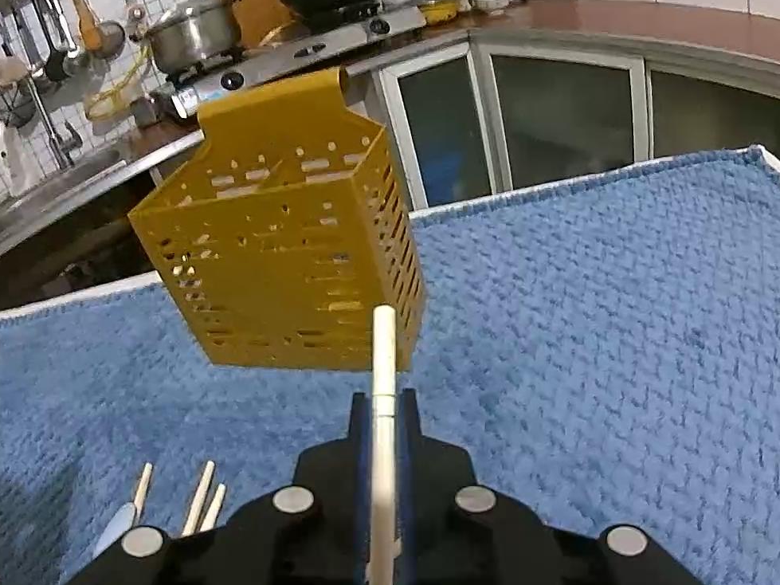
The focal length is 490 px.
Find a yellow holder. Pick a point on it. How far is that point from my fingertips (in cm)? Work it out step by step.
Where the fingertips would meet: pixel (384, 412), depth ≈ 12.9 cm
Yellow holder: pixel (279, 237), depth ≈ 25.5 cm
Ahead = object depth - fingertip depth = 25.5 - 12.9 = 12.6 cm
Right of the fingertips ≈ -5.4 cm
Down from the fingertips ≈ -5.7 cm
Distance = sqrt(ahead^2 + right^2 + down^2) = sqrt(12.6^2 + (-5.4)^2 + (-5.7)^2) = 14.8 cm
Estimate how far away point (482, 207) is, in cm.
42.3
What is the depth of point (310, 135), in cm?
29.9
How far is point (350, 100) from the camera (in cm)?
122.8
